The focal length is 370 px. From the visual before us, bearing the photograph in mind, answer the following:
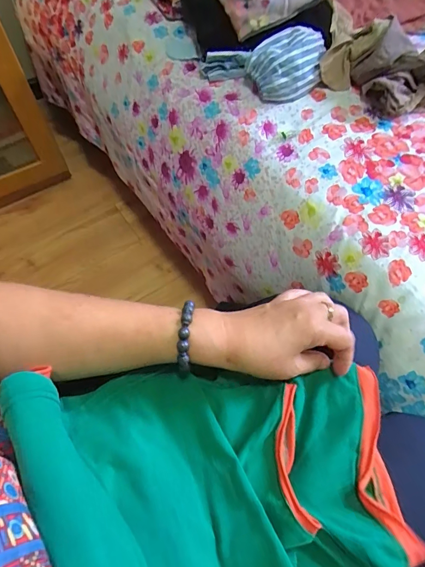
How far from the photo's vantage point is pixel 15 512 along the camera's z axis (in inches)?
7.51

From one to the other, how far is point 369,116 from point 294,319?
1.300 feet

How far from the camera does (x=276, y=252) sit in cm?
54.7

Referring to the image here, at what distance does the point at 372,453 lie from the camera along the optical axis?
336mm

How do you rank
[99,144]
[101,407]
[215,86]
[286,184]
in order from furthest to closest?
[99,144], [215,86], [286,184], [101,407]

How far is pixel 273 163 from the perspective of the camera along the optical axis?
531mm

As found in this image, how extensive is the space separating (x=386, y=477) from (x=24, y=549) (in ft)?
0.95

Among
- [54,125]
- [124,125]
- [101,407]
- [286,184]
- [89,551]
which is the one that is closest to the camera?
[89,551]

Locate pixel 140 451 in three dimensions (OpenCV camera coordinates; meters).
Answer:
(-0.059, 0.137, 0.304)

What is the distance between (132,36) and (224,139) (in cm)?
29.3

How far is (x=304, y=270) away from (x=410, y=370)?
17.7 cm

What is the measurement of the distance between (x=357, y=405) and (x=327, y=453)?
5.3 centimetres

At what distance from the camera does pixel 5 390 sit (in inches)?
9.50

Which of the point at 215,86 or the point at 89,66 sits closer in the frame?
the point at 215,86

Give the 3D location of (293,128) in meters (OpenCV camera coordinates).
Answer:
(0.121, -0.230, 0.553)

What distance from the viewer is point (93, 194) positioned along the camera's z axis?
3.582 ft

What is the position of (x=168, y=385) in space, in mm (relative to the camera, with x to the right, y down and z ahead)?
(-41, 95, 348)

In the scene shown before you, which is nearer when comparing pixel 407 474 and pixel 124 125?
pixel 407 474

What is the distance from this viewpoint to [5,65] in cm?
89.8

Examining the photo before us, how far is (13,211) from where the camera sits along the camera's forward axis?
1.10 meters

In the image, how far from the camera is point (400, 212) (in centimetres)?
46.8

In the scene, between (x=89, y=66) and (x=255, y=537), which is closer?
(x=255, y=537)

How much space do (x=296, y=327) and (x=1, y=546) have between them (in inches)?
9.25
